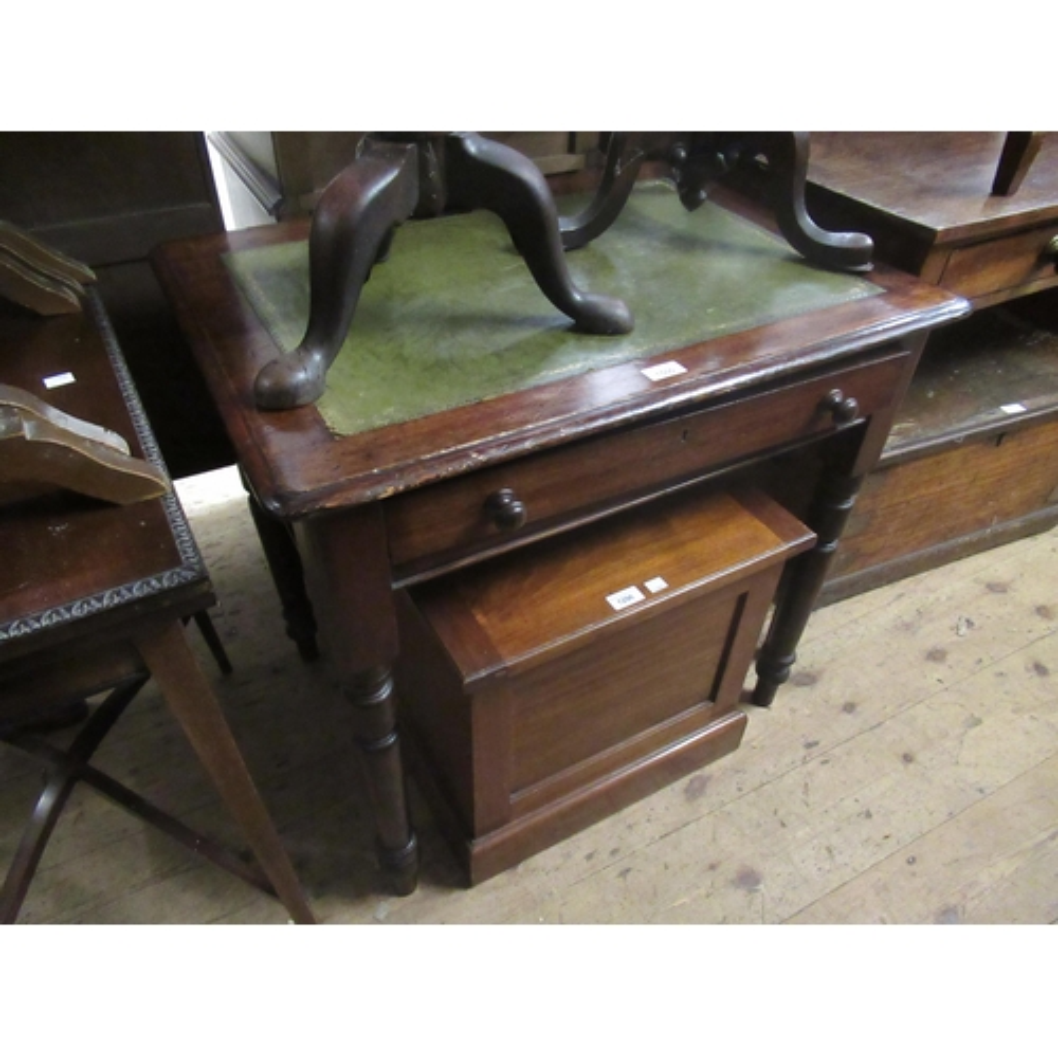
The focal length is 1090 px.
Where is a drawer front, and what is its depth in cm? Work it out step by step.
Position in the image: (618, 466)
Opposite edges: (390, 538), (902, 373)
Size in pixels = √((902 − 390)² + (538 − 373)²) = 538 px
Actual size ≈ 66.7 cm
Distance from the camera = focal length × actual size / size in pixels = 1090 × 66.7 / 538 = 135.1 cm
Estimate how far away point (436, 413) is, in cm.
126.0
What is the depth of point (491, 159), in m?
1.292
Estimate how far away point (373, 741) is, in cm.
145.1
